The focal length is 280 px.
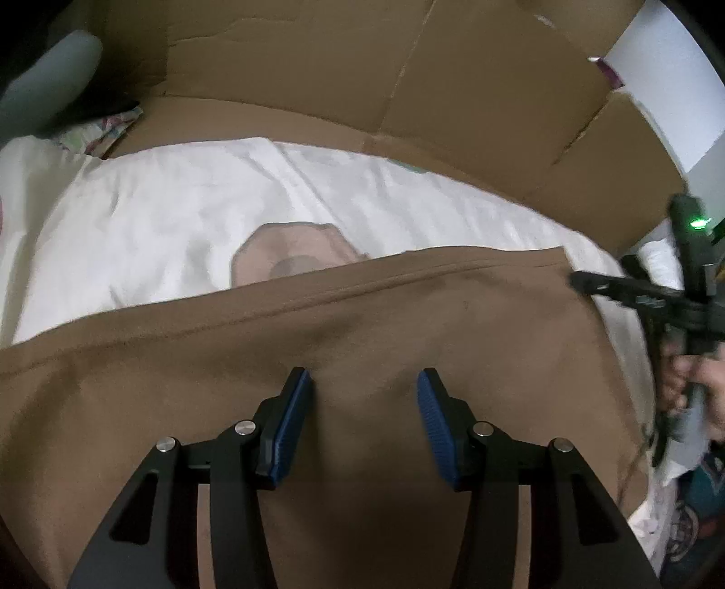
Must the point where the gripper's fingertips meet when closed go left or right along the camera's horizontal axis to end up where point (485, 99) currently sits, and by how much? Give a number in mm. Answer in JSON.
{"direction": "right", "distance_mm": 119}

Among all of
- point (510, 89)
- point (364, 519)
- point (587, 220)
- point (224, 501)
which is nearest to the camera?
point (224, 501)

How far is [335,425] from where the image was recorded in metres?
0.124

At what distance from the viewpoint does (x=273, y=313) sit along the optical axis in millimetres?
130

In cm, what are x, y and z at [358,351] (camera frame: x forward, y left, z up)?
(14.0, 0.3, -2.4)

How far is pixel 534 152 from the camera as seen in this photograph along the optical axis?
22.2cm

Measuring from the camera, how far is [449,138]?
0.247m

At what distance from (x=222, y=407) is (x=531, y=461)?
0.427 ft

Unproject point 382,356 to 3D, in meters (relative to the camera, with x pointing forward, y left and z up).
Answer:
(0.142, -0.010, -0.027)

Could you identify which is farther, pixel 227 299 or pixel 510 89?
pixel 510 89

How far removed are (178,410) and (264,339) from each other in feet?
0.197

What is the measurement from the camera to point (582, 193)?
0.232m

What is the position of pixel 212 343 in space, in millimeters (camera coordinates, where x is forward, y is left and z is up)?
(123, 75, -20)

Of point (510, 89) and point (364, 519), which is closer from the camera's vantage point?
point (364, 519)

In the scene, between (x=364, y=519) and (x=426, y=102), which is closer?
(x=364, y=519)

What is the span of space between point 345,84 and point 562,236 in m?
0.316

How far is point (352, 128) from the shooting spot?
268 millimetres

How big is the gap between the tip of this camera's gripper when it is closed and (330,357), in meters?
0.019

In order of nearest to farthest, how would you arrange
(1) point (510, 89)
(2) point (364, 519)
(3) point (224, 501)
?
1. (3) point (224, 501)
2. (2) point (364, 519)
3. (1) point (510, 89)

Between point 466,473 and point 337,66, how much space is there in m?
0.329

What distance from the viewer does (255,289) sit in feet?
0.426

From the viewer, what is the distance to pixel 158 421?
0.331ft

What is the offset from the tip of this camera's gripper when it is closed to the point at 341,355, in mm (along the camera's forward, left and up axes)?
(6, 11, 9)

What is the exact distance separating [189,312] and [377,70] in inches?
10.65

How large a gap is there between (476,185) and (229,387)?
31.3cm

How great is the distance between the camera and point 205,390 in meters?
0.117

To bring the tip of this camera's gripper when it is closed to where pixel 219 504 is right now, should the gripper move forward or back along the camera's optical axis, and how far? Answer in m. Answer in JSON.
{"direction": "back", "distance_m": 0.085}
